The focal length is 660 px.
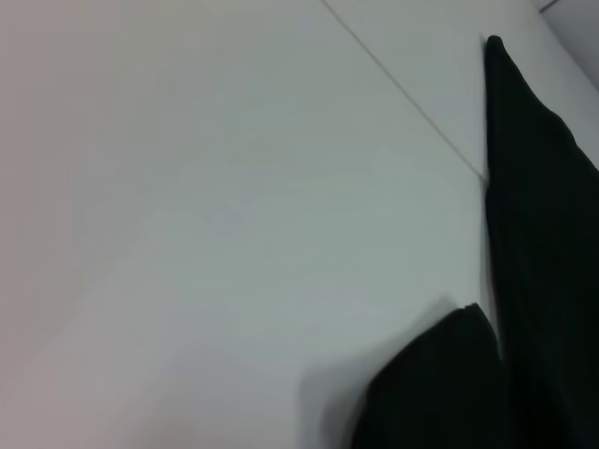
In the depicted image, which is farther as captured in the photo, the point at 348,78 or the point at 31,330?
the point at 348,78

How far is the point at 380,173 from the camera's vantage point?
0.333m

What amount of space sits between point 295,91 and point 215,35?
0.047m

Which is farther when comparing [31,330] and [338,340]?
[338,340]

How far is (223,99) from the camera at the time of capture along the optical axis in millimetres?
263

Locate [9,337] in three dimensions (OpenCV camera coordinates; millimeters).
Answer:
(-65, 25, 151)

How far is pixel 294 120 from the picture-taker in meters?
0.296

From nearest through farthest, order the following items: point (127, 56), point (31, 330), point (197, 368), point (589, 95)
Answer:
point (31, 330) → point (197, 368) → point (127, 56) → point (589, 95)

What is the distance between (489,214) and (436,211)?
0.065 m

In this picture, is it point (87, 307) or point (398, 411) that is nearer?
point (87, 307)

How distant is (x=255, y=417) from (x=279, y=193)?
95 mm

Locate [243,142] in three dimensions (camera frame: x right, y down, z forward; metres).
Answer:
(-0.022, -0.032, 0.258)

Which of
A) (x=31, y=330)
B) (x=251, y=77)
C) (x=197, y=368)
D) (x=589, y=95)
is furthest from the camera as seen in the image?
(x=589, y=95)

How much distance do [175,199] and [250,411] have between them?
0.232 ft

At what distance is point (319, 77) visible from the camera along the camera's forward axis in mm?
337

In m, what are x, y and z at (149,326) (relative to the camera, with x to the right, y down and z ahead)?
(-0.041, 0.028, 0.181)

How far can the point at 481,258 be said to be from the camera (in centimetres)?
37.0

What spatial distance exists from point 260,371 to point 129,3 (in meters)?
0.145

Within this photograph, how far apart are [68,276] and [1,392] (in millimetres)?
35

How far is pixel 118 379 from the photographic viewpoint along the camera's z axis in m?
0.165

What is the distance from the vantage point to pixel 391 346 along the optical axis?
10.33 inches

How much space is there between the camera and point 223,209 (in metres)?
0.229

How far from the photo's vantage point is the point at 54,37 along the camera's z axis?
0.211 m
